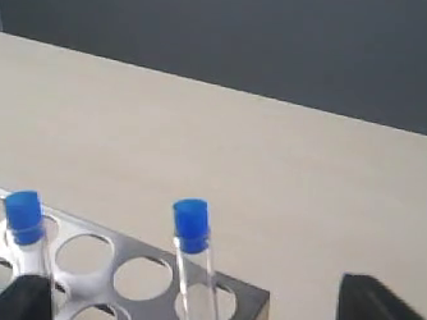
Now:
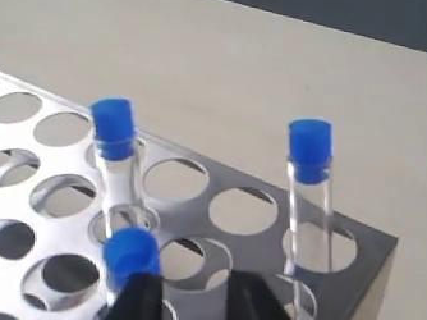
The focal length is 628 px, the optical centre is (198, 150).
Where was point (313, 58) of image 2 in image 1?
[226, 121]
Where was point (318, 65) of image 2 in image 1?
[230, 128]
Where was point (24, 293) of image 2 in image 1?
out of view
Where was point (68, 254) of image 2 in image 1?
out of view
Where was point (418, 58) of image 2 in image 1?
[319, 117]
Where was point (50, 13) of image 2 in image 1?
out of view
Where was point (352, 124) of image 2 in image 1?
[260, 183]
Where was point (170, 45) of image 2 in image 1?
[93, 115]
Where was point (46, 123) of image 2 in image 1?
out of view
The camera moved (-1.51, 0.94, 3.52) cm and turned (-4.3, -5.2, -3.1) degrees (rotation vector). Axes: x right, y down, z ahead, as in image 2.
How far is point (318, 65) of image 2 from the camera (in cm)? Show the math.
Match in image 1: (230, 128)
Lens distortion: small
Corrected for the turn = (230, 128) rotated by (4.3, 5.2, 3.1) degrees = (290, 84)
Disparity in x = 290 - 318 = -28 px
Pixels from centre = 290 - 198 = 92 px
Depth = (focal length * move right - pixels from centre * move ahead) / disparity = (628 * (-1.51) - 92 * 3.52) / (-28) = (-948.28 - 323.84) / (-28) = -1272.12 / (-28) = 45.4 cm
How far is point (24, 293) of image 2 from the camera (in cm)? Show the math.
Match in image 1: out of view, so can't triangulate
Estimated depth ≈ 17.2 cm
